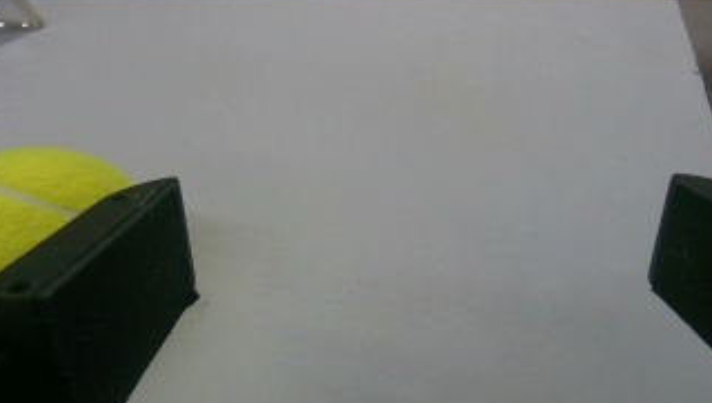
- depth to the surface at (283, 332) (millimeters): 164
- the surface at (223, 79) distance from lens (millimeters): 323
- depth of the surface at (688, 165) (millimeters): 187
- distance the surface at (688, 165) to the surface at (283, 332) (millimeters): 172
- line length the surface at (223, 79) to the surface at (681, 243) (millimeters): 295
- deeper object, the surface at (303, 335) vs the surface at (170, 214): surface at (303, 335)
- farther from lens, the surface at (541, 107) or the surface at (681, 243): surface at (541, 107)
